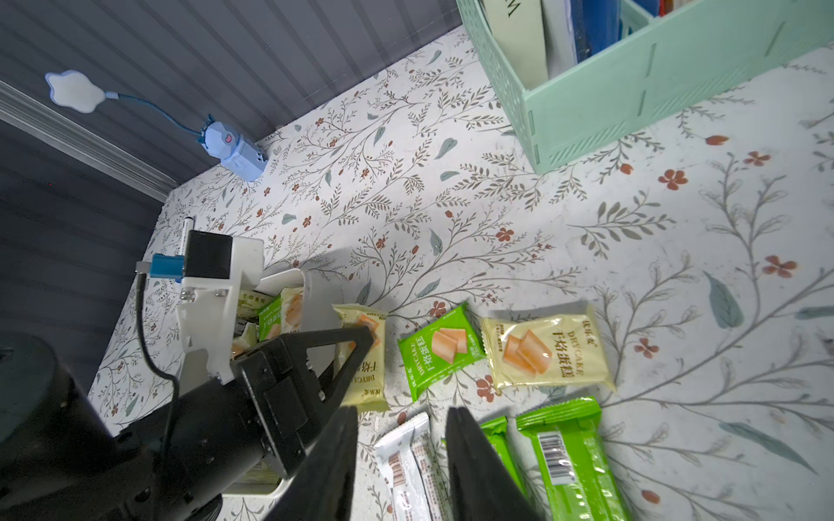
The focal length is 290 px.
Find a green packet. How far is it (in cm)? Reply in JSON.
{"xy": [444, 346], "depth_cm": 25.2}
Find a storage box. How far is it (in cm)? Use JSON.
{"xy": [687, 55], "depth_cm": 20.7}
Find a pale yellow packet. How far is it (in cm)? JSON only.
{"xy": [545, 351], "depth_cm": 21.4}
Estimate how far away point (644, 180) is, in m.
0.24
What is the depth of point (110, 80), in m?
0.55
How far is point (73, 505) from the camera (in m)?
0.13
